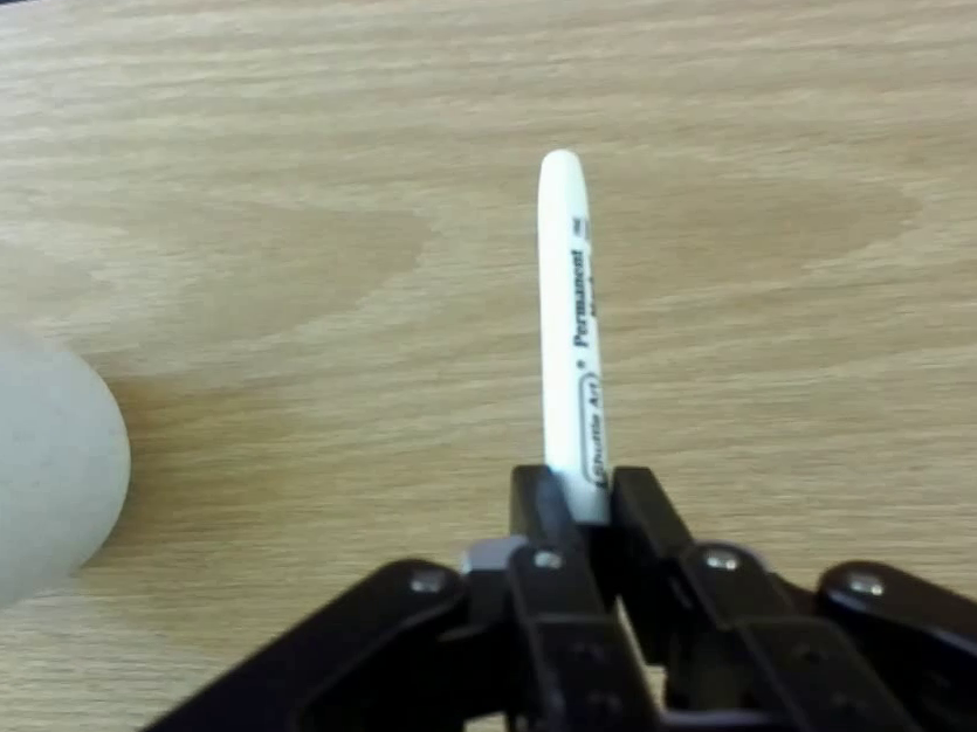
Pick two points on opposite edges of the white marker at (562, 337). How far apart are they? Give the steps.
Real size: about 1.2 cm
Edges: (541, 339), (598, 335)
Size in the image = sqrt((598 - 541)^2 + (339 - 335)^2) = 57 px
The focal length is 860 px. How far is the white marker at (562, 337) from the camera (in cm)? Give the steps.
Distance = focal length * real size / size in the image = 860 * 1.2 / 57 = 18.1 cm
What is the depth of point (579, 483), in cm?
16.2
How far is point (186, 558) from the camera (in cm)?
25.5
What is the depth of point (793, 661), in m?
0.097
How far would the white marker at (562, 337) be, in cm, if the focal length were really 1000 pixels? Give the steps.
Distance = focal length * real size / size in the image = 1000 * 1.2 / 57 = 21.1 cm
